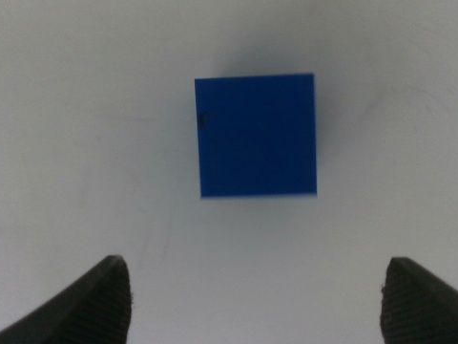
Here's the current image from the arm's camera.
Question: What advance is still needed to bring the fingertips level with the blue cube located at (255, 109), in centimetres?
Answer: 7.5

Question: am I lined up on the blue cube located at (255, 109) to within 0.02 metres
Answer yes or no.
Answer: No

